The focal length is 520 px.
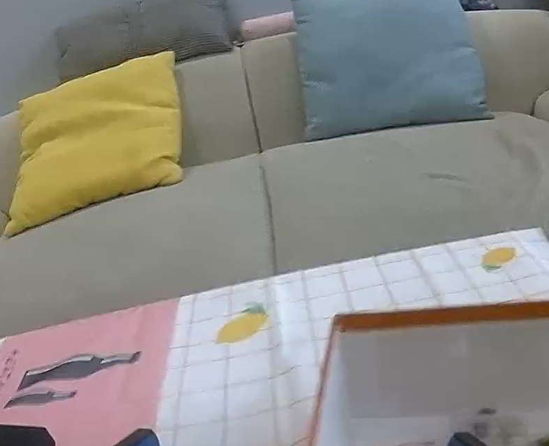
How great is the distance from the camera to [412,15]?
118.6 cm

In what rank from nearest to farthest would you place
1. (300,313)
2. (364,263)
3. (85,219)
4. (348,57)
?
(300,313) → (364,263) → (85,219) → (348,57)

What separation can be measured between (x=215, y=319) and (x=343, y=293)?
158mm

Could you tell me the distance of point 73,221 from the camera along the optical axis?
1.054 m

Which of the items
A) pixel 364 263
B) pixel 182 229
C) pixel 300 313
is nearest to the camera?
pixel 300 313

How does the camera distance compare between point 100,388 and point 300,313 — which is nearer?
point 100,388

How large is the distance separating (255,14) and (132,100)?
476 mm

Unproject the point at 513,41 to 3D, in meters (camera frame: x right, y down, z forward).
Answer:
(0.643, -0.528, 1.275)

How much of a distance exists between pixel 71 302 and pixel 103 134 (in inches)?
20.61

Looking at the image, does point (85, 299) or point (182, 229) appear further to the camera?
point (182, 229)

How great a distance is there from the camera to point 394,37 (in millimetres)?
1179

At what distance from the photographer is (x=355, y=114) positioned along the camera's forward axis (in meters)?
1.189

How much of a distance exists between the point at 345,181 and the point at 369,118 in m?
0.313

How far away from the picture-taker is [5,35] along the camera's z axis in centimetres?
140.4

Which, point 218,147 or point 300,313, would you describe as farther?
point 218,147

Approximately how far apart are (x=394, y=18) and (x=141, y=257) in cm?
83.4

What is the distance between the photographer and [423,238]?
71.7cm

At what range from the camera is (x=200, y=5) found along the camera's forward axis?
1.356 metres

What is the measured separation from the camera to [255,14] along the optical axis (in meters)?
1.431

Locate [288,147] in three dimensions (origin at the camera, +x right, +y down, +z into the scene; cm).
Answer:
(3.1, -18.0, 122.4)

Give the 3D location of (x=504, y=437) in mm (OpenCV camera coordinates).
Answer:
(178, 160, 347)

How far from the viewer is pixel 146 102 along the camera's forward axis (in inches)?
47.35

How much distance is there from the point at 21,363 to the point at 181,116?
0.821m
